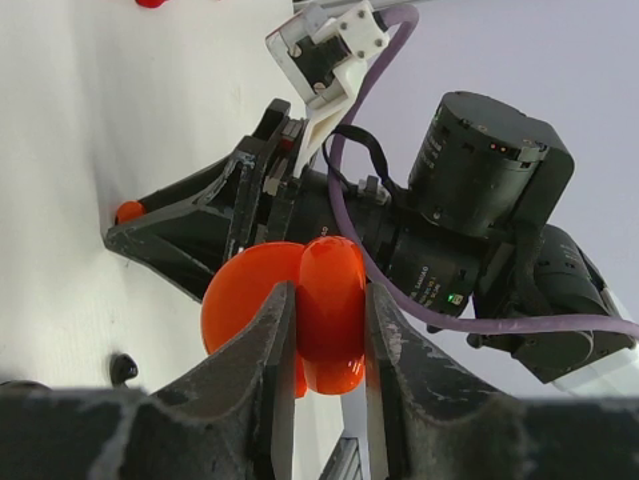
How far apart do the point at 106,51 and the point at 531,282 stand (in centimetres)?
29.1

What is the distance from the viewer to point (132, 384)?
32.1 centimetres

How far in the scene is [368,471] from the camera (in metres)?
0.09

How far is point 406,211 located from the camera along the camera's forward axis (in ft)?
0.92

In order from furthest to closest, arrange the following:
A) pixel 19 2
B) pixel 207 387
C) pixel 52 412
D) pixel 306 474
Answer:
pixel 306 474 > pixel 19 2 > pixel 207 387 > pixel 52 412

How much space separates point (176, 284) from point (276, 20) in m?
0.54

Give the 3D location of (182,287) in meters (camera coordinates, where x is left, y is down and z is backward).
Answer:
(0.077, 0.027, -0.297)

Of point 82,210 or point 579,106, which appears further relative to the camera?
point 579,106

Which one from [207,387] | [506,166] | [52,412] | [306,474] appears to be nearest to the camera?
[52,412]

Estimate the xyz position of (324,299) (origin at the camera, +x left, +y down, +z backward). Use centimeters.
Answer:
(-0.2, 1.6, -14.0)

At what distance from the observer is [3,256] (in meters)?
0.24

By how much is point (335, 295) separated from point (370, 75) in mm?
145

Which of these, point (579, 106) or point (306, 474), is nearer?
point (306, 474)

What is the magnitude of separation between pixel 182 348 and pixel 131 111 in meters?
0.17

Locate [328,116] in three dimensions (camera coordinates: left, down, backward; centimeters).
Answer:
(-0.4, -5.8, -24.2)

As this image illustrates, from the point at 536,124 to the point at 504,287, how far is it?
0.09m

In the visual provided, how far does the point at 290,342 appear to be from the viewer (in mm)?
100

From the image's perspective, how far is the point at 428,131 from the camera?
10.03 inches

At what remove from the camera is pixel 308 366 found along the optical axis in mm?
144

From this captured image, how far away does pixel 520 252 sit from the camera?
0.26 metres

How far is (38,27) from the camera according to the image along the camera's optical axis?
27.5cm

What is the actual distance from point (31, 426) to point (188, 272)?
27.1cm

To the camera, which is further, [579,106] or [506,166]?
[579,106]
